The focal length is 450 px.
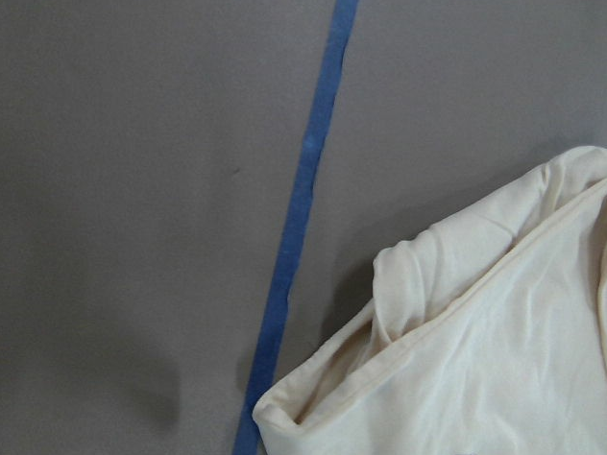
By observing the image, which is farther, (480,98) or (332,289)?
(480,98)

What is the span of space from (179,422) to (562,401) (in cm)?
20.5

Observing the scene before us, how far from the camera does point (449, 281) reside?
186mm

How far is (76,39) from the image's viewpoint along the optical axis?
14.4 cm

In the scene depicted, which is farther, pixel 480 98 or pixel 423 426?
pixel 480 98

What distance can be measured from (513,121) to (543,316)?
0.101 m

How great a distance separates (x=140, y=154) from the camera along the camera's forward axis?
0.504ft

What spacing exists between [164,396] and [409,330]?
0.096 m

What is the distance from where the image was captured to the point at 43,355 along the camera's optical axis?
0.472ft

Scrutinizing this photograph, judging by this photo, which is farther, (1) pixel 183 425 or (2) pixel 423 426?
(2) pixel 423 426

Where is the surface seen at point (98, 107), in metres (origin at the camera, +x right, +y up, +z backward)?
(-0.068, 0.040, -0.148)

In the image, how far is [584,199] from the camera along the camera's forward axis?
0.734 ft

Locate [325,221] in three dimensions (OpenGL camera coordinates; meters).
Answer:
(0.009, 0.003, -0.185)

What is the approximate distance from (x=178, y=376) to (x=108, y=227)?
0.059 metres

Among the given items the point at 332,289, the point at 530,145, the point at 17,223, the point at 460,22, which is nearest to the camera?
the point at 17,223

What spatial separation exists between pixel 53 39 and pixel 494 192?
0.192 m

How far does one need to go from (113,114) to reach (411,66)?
127mm

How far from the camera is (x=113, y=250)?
0.151 m

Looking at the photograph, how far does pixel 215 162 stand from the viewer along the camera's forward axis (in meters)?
0.165

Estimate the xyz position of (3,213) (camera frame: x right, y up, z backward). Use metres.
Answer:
(-0.093, 0.004, -0.137)

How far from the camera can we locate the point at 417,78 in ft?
0.661

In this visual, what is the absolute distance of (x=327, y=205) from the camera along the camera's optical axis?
18.5cm

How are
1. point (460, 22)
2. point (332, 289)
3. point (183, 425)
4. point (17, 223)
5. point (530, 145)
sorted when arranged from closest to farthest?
point (17, 223)
point (183, 425)
point (332, 289)
point (460, 22)
point (530, 145)
